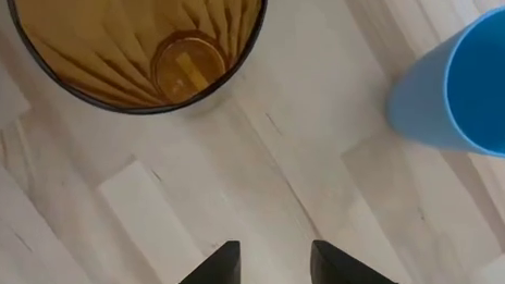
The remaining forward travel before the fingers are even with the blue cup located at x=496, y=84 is 15 centimetres.
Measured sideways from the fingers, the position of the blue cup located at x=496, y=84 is 16 centimetres to the right.
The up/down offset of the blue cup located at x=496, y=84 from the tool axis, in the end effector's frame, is 4 centimetres up.
